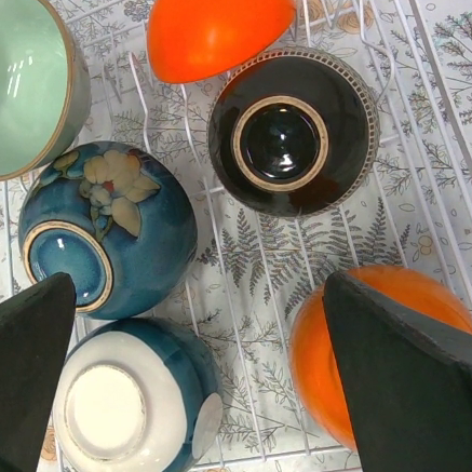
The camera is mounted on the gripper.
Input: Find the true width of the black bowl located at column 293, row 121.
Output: approx. 10.0 cm
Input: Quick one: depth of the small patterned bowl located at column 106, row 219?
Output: approx. 26.7 cm
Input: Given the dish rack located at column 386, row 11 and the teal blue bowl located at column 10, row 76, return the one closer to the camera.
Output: the teal blue bowl
